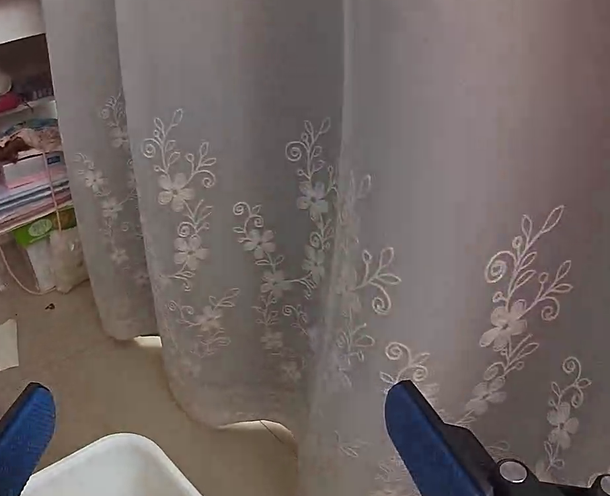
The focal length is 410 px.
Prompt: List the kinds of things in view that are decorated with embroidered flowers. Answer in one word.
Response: Curtain

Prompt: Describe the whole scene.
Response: A pale grey curtain with embroidered flowers and leaves hangs across most of the view, down to a beige floor. Cluttered shelves stand on the left, and part of an open white container shows at the bottom. Two blue gripper fingers reach in from the lower edges.

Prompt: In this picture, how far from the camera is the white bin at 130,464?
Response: The camera is 0.320 m from the white bin at 130,464.

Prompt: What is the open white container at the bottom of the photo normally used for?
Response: Holding items or rubbish

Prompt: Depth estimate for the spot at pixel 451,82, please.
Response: 0.181 m from the camera.

